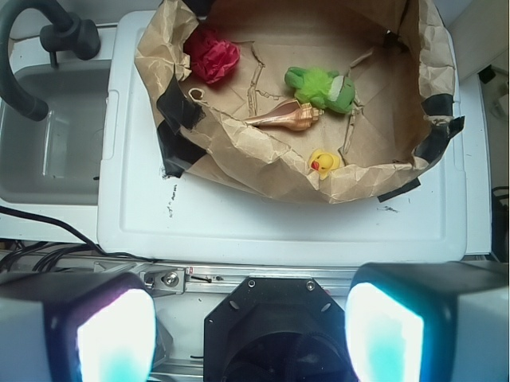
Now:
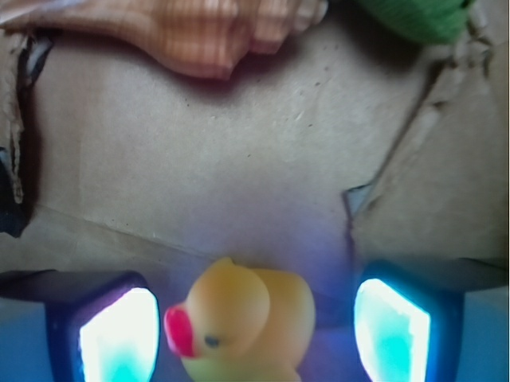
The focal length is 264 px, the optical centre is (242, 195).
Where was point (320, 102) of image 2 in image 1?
[326, 130]
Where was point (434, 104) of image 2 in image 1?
[351, 124]
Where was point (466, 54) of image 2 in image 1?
[354, 112]
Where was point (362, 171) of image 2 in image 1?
[340, 143]
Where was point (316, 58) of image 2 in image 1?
[322, 121]
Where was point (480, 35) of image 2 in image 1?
[359, 104]
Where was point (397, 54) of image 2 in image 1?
[340, 116]
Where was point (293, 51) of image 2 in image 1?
[316, 121]
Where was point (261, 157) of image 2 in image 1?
[316, 146]
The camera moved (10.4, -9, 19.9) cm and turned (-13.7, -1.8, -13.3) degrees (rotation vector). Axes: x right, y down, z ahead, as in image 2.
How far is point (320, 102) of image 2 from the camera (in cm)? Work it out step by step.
Match in image 1: (326, 130)
Lens distortion: small
Without the rotation = (326, 130) rotated by (13.7, 1.8, 13.3) degrees = (365, 82)
Shift in x = 365 − 320 = 45 px
Pixels from centre = 365 − 242 = 123 px
Depth = (focal length × move right − pixels from centre × move ahead) / shift = (264 × 10.4 − 123 × 19.9) / 45 = (2745.6 − 2447.7) / 45 = 297.9 / 45 = 6.6 cm
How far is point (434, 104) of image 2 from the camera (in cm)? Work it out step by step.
Match in image 1: (351, 124)
Lens distortion: too large to triangulate
Depth by eye ≈ 6.3 cm
